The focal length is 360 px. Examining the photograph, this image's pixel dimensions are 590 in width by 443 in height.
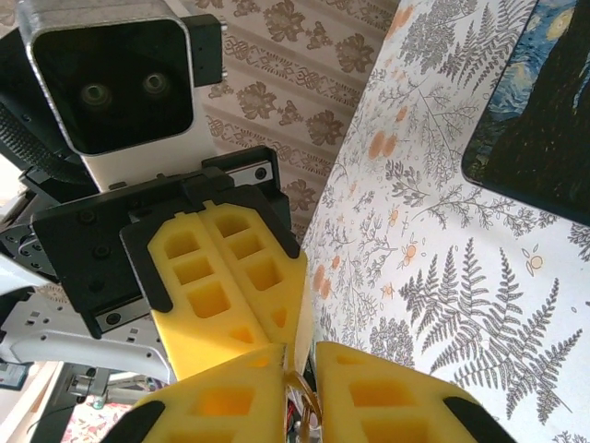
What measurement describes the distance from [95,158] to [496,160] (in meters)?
0.159

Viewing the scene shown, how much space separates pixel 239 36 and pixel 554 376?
63.5 centimetres

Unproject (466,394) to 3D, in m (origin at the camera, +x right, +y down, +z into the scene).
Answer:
(0.031, 0.032, 0.065)

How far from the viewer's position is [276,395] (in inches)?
2.58

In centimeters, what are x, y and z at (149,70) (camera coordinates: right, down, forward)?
(-4.5, -4.6, 10.9)

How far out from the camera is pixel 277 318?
0.338ft

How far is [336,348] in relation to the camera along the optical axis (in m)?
0.085

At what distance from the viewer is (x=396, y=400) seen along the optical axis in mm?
70

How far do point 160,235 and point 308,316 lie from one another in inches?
2.14

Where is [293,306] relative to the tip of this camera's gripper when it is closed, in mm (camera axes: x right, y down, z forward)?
(-2, -11, 12)

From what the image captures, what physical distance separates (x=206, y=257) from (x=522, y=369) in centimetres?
18.2

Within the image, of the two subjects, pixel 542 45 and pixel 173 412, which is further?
pixel 542 45

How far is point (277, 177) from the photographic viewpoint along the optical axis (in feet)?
0.583

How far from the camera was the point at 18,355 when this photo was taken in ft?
1.233

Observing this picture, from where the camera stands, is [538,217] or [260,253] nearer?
[260,253]

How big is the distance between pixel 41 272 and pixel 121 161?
16.6cm

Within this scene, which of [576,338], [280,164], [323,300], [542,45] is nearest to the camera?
[542,45]

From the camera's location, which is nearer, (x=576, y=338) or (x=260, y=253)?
(x=260, y=253)

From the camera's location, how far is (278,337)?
0.322ft

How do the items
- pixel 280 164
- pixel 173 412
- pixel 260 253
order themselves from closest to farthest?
pixel 173 412, pixel 260 253, pixel 280 164

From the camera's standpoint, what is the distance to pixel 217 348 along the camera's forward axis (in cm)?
9.5

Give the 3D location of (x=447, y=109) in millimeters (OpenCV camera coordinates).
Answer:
(141, -105, 336)

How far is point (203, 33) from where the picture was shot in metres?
0.116

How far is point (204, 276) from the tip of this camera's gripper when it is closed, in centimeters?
4.1

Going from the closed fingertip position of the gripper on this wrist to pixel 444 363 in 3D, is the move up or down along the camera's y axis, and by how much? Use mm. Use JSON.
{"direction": "down", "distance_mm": 62}

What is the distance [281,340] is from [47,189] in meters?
0.184

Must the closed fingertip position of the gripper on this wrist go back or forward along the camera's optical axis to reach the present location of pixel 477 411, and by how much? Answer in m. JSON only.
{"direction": "back", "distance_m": 0.034}
